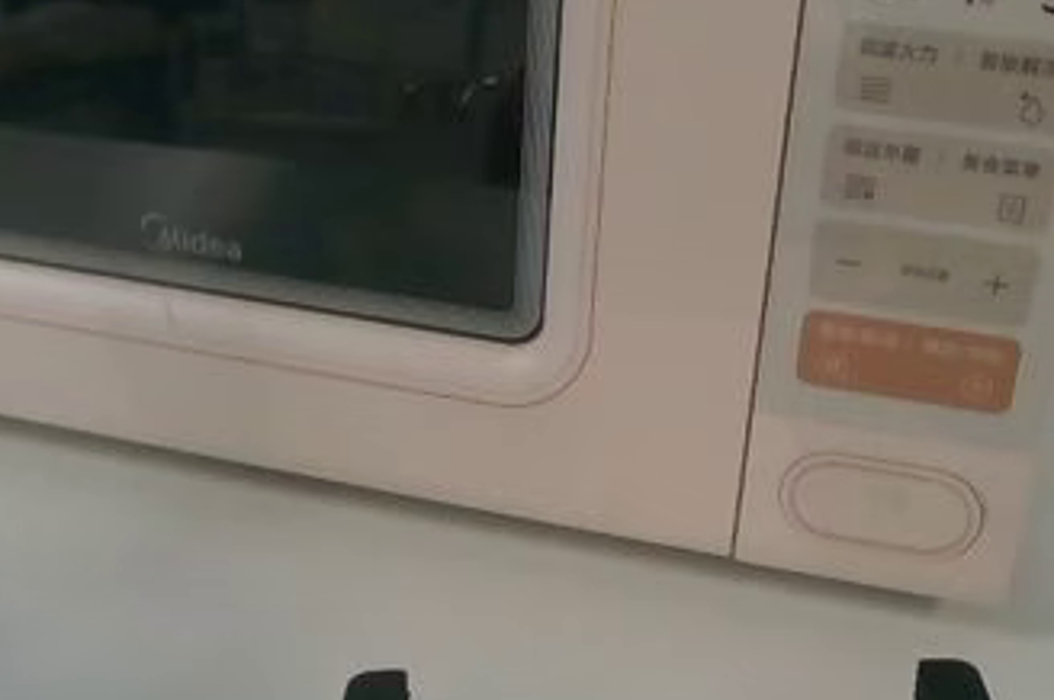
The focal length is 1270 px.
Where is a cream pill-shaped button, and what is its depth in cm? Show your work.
Pixel: (885, 499)
Edge pixels: (781, 491), (985, 520)
Apparent size = √((985 − 781)² + (520 − 491)²) = 206 px
Real size ≈ 5.9 cm
Distance = focal length × real size / apparent size = 1270 × 5.9 / 206 = 36.4 cm
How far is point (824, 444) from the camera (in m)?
0.37
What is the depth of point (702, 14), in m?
0.33
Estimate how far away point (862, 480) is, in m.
0.37
